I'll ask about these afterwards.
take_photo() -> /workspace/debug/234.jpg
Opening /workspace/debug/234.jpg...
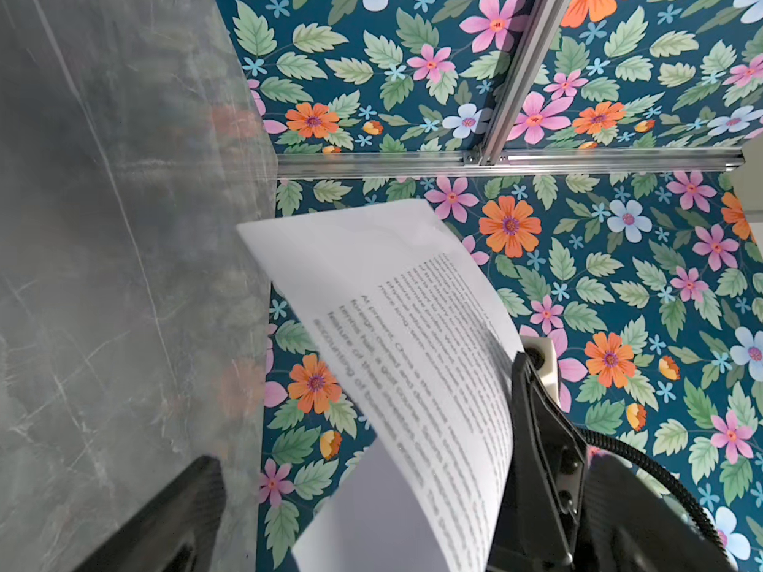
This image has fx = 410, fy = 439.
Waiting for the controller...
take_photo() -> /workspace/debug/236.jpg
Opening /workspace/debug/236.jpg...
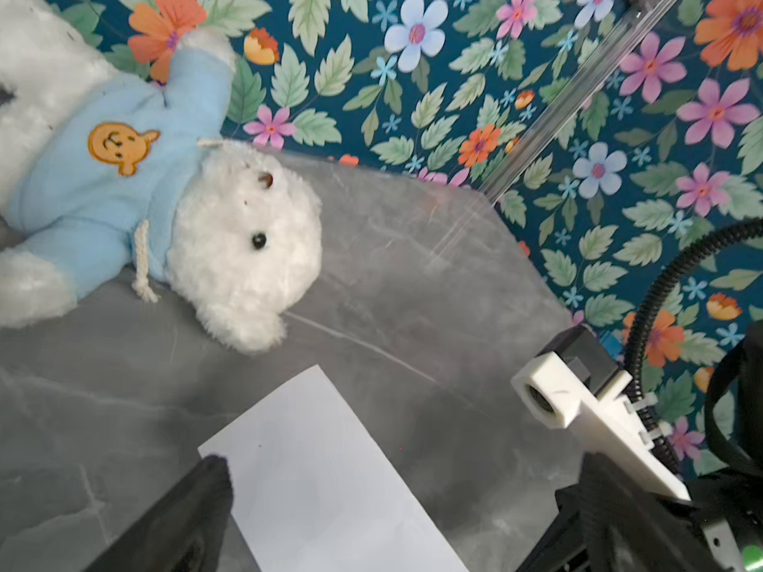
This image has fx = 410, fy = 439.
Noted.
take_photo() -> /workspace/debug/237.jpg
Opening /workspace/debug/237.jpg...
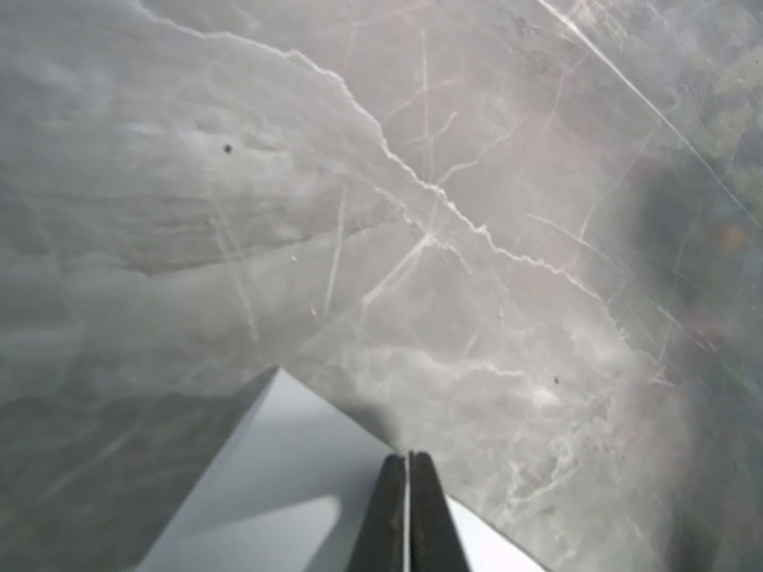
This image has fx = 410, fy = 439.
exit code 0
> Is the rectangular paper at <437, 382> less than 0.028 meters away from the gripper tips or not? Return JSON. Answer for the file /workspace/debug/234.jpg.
{"estimate": false}
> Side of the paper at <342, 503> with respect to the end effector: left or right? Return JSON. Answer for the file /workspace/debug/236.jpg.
{"estimate": "left"}
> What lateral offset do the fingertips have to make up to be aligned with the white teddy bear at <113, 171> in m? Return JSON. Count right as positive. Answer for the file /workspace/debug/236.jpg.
{"right_m": -0.184}
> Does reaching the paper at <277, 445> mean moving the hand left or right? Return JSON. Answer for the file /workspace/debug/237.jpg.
{"estimate": "left"}
